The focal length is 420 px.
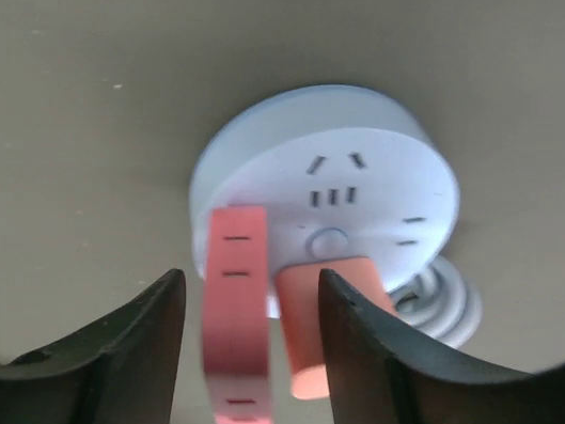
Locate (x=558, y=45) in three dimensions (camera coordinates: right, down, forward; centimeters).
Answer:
(9.7, -5.9, 15.2)

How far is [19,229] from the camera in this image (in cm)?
16.1

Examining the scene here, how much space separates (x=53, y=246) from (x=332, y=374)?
127 millimetres

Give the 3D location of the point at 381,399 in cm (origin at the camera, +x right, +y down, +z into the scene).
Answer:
(1.7, 3.1, 7.0)

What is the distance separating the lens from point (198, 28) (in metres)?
0.124

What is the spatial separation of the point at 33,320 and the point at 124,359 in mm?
163

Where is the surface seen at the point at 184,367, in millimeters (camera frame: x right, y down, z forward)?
(-63, 99, 261)

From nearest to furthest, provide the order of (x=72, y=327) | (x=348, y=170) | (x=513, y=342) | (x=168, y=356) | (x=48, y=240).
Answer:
(x=168, y=356) < (x=348, y=170) < (x=48, y=240) < (x=72, y=327) < (x=513, y=342)

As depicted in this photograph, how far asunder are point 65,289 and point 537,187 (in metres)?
0.229

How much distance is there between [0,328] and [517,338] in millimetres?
344

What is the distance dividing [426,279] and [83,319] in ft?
0.562

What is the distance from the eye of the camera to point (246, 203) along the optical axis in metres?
0.134

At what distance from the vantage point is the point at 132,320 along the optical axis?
0.093 m

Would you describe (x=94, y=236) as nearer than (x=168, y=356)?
No

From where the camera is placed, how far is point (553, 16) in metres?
0.144

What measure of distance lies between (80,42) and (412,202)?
0.385 feet

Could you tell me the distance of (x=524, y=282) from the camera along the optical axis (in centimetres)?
26.4

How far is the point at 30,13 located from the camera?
112 millimetres

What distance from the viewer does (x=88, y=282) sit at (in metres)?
0.190

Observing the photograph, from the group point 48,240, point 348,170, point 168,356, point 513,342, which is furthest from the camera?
point 513,342

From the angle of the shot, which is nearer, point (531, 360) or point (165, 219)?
point (165, 219)

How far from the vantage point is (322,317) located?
0.130 metres

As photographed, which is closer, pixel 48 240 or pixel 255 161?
pixel 255 161
